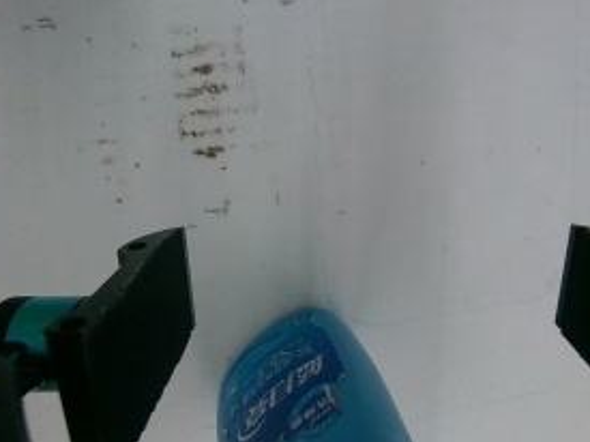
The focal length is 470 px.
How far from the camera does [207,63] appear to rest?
0.26 metres

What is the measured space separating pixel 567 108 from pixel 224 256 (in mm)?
243

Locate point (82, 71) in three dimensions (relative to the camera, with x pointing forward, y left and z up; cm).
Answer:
(25.4, 11.2, 7.9)

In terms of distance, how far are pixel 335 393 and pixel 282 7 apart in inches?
8.16

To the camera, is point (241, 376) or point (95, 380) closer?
point (95, 380)

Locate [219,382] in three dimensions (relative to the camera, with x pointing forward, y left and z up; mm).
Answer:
(287, 45, -99)

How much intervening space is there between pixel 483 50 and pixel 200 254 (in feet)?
0.70

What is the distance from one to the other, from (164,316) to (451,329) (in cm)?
25.6

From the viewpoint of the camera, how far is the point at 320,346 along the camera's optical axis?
0.760 feet

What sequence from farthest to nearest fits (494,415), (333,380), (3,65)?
(494,415), (3,65), (333,380)

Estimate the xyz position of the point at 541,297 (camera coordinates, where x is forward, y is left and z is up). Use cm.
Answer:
(31.2, -17.2, -5.3)

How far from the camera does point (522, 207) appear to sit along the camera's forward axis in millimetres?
301

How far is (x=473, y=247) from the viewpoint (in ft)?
0.98

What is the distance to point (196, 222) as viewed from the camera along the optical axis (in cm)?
27.2

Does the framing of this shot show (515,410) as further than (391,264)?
Yes

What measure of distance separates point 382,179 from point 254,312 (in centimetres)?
11.3

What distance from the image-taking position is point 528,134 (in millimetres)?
296

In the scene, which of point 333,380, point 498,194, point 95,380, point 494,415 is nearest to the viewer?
point 95,380

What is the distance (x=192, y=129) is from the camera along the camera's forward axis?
0.27 metres

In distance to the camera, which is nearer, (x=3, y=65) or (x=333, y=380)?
(x=333, y=380)

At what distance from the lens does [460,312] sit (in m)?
0.30

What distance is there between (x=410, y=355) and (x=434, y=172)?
12.1cm

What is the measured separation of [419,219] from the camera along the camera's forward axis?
0.956ft
